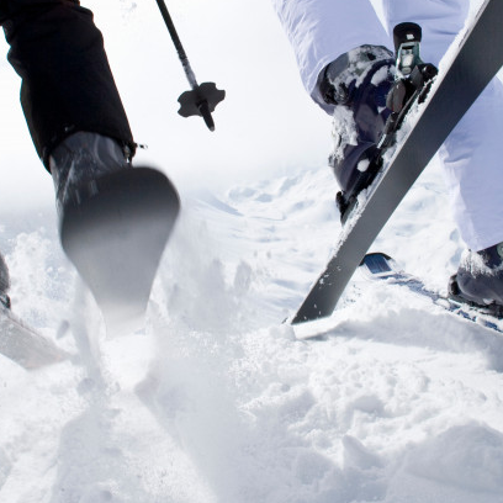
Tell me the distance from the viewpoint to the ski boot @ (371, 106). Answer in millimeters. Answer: 1130
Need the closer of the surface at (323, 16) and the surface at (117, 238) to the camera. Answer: surface at (117, 238)
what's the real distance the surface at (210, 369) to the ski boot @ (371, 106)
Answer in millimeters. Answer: 451
